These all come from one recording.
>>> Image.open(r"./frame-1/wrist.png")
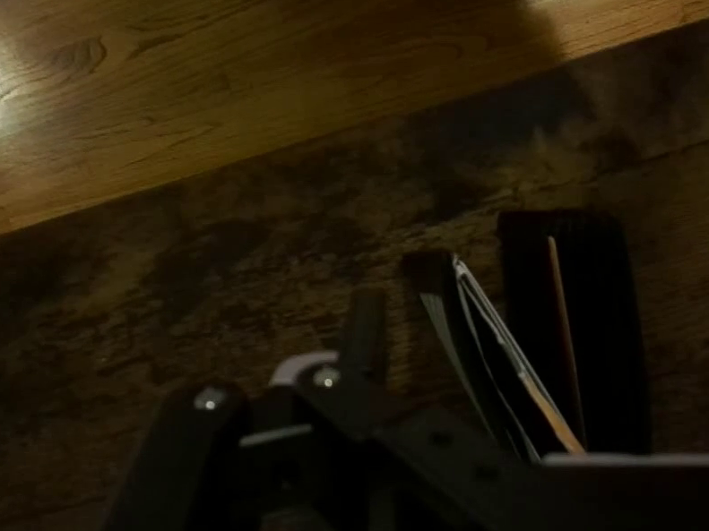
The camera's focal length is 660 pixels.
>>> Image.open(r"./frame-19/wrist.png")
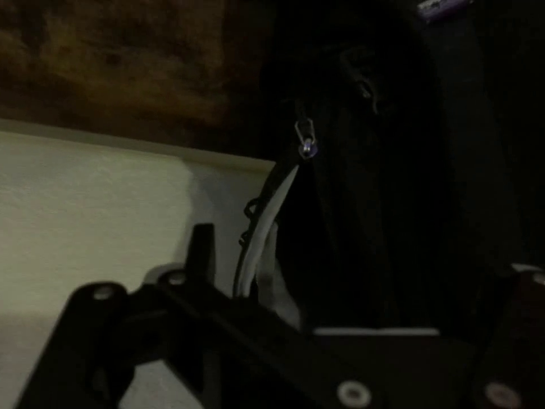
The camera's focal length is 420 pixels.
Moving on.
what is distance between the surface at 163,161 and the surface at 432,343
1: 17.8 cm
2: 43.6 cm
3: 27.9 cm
2

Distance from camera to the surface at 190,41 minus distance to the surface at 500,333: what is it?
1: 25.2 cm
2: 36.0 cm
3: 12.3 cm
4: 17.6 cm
2

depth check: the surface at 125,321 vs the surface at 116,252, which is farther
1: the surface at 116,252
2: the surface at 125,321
1

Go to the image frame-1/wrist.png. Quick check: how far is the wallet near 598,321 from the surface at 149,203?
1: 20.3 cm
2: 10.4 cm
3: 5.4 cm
1

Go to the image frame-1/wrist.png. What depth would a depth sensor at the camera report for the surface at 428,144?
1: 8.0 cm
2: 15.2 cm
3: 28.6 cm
3

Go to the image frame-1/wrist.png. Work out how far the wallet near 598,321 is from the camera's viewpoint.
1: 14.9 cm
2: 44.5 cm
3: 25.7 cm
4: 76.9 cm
3

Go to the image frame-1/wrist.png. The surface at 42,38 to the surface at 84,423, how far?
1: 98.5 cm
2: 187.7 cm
1

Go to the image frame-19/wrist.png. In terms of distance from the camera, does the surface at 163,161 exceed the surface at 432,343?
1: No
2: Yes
2

